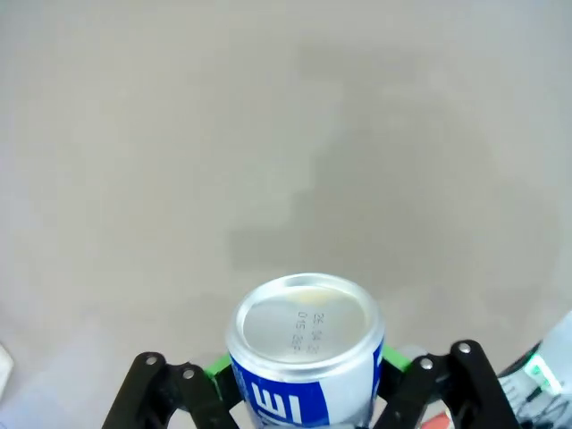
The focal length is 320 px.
Not the pixel distance, the real one: how far is pixel (485, 416) from pixel (323, 123)? (in centimetres)
18.6 centimeters
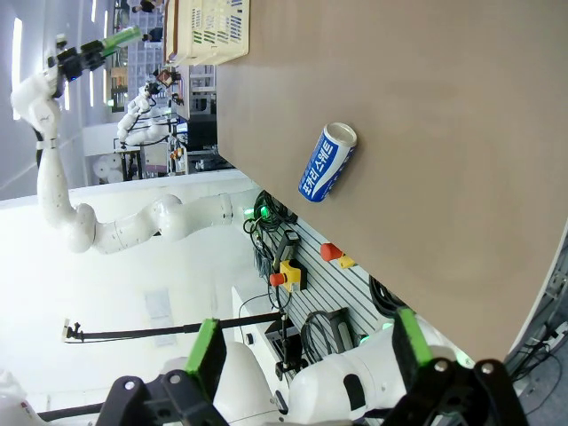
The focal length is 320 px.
Not the pixel distance, the real one: how far is pixel (472, 328) from pixel (186, 86)? (in centimetres)
361.5 centimeters
